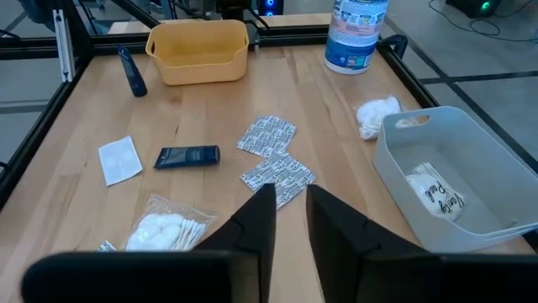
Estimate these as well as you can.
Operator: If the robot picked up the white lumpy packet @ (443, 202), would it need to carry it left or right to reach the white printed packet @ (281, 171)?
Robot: Left.
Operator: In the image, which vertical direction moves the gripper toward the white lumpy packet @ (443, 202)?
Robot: Down.
